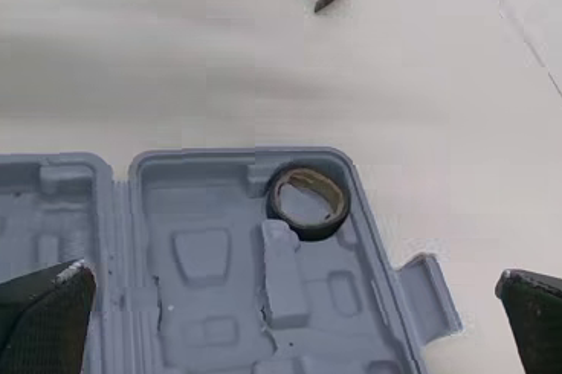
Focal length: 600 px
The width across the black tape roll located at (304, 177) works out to 4.3 cm.
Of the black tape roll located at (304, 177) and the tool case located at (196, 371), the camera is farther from the black tape roll.
